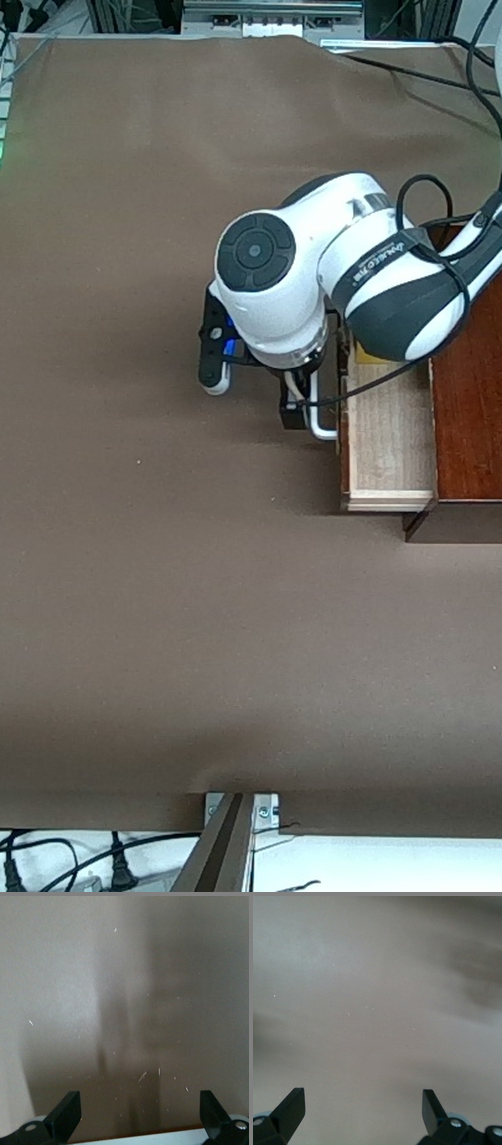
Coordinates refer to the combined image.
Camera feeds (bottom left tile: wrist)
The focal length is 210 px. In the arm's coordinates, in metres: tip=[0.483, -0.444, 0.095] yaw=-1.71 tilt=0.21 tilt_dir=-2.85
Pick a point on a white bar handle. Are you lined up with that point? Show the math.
White bar handle: at (157, 1138)
Where the gripper would land: (138, 1047)
Error right in the image ≈ 0.021 m
Error up in the image ≈ -0.127 m
Image right, in the arm's axes = (cos(yaw), sin(yaw)) = (cos(-1.71), sin(-1.71)) = (-0.139, -0.990)
Image up, in the arm's axes = (-sin(yaw), cos(yaw)) = (0.990, -0.139)
Move = error right × image right + error up × image up = 0.021 × (-0.139, -0.990) + (-0.127) × (0.990, -0.139) = (-0.129, -0.003) m
Goal = tip + move = (0.483, -0.444) + (-0.129, -0.003) = (0.354, -0.447) m
Length of the move = √((-0.129)² + (-0.003)²) = 0.129 m
Lined up (within 0.02 m)? 0.129 ≥ 0.02, so no
